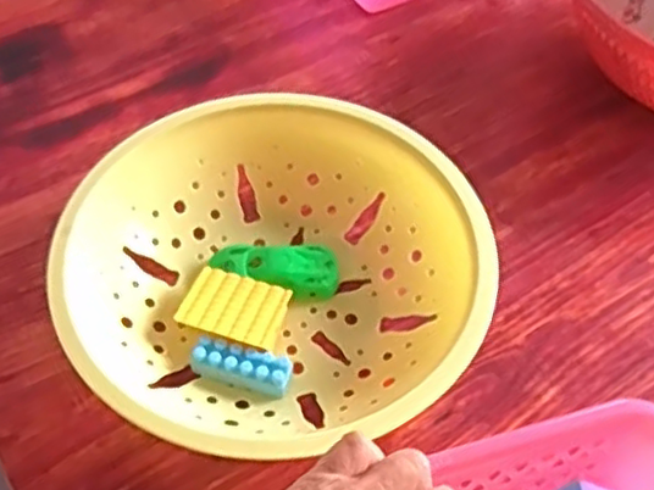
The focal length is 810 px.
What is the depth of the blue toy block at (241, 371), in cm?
48.0
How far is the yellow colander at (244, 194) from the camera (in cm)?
49.8
